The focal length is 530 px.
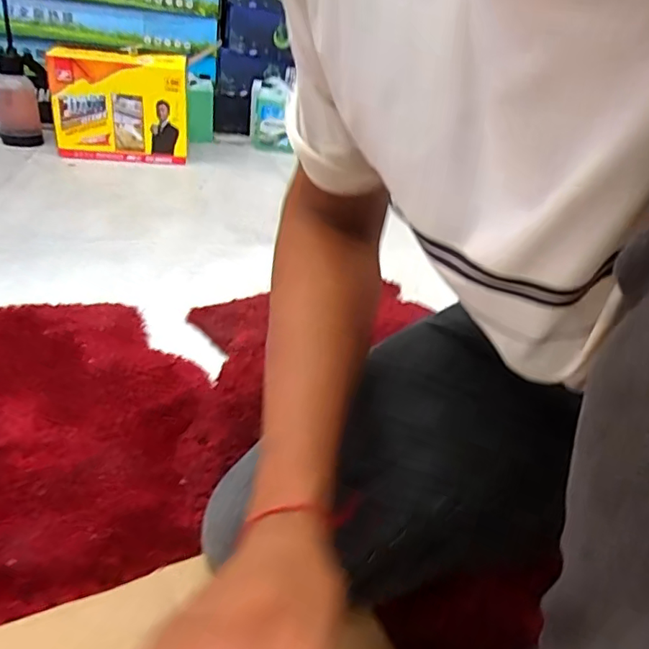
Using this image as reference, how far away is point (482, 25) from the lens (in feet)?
0.647

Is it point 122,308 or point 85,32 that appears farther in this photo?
point 85,32

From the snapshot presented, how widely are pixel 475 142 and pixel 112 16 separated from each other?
1.915m

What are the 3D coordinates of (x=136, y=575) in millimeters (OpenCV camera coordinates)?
(-175, 233, 493)

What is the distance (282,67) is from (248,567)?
2034mm

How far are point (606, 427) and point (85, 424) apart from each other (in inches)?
24.51

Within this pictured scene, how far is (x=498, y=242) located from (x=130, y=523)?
0.478 metres

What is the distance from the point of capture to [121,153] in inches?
64.40

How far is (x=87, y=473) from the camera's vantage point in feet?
1.911

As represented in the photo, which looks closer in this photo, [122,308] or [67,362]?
[67,362]

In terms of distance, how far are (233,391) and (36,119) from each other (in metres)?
1.436

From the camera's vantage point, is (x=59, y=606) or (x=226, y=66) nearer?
(x=59, y=606)

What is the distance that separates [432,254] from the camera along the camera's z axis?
0.250 m

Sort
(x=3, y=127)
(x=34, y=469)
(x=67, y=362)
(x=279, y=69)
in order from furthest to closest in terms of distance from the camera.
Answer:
(x=279, y=69), (x=3, y=127), (x=67, y=362), (x=34, y=469)

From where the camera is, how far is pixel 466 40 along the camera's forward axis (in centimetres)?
20.8

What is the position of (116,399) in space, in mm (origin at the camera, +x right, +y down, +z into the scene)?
(-268, 97, 687)

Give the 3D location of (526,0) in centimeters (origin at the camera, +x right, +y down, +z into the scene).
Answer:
(6.7, -10.8, 17.7)

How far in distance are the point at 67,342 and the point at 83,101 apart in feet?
3.503

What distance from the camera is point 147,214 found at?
1.331m

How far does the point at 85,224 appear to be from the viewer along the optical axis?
1.268 m

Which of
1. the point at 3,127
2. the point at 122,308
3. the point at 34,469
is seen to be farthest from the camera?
the point at 3,127

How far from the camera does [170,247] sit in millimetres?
1131

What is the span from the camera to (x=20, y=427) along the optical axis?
0.629 metres
